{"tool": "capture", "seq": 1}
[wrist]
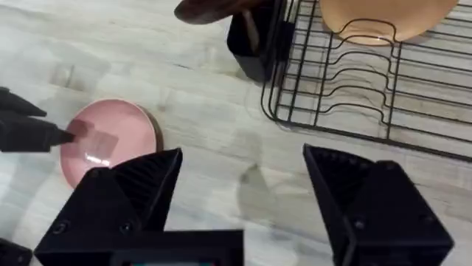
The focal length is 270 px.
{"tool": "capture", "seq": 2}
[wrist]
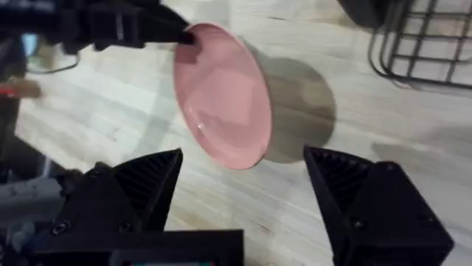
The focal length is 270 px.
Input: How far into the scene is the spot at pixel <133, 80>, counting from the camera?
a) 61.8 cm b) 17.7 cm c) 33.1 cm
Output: a
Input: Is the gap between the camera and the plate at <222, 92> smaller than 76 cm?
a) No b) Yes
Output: b
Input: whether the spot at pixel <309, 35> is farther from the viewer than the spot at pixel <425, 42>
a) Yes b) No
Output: a
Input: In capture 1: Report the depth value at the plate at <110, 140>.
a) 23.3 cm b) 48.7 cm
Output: b
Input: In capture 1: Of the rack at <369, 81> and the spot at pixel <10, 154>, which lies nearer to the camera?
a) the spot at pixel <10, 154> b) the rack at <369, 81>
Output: b
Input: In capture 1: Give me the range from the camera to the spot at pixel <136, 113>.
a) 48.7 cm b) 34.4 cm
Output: a
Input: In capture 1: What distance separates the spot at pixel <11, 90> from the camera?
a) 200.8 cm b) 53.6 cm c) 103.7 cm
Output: b
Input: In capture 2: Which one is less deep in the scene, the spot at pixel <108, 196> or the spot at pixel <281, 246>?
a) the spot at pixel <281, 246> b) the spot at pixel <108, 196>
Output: b
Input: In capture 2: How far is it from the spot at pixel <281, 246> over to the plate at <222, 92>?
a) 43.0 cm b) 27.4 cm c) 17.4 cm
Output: b
